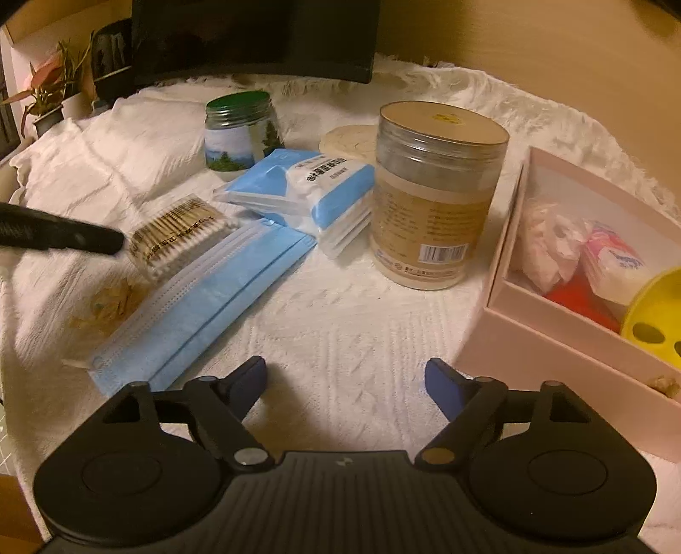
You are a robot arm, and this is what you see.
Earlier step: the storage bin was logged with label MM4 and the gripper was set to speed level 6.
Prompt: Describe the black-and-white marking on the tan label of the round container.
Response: It is a barcode made of dark vertical lines on a white background.

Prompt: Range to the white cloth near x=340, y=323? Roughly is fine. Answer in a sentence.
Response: It's roughly 181 mm from the lens.

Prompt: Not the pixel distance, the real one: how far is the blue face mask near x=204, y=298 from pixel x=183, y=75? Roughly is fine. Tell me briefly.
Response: About 517 mm apart.

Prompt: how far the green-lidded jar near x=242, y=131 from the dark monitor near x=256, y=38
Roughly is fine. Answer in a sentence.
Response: They're about 189 mm apart.

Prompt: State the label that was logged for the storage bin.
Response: The storage bin was logged with label MM4.

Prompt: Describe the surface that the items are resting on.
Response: The items are resting on a table covered with a textured, off-white cloth.

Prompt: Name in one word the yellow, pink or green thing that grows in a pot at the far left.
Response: Plant

